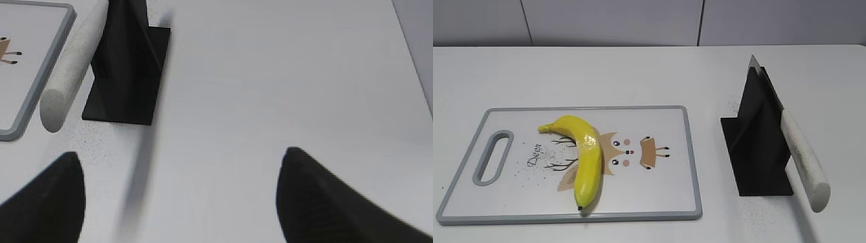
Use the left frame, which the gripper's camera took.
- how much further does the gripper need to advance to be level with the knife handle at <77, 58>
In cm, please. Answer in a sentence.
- The remaining forward travel before the fingers are even with the knife handle at <77, 58> is 16.6 cm.
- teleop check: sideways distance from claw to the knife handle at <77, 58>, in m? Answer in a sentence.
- The off-center distance of the knife handle at <77, 58> from the gripper centerline is 0.074 m to the left.
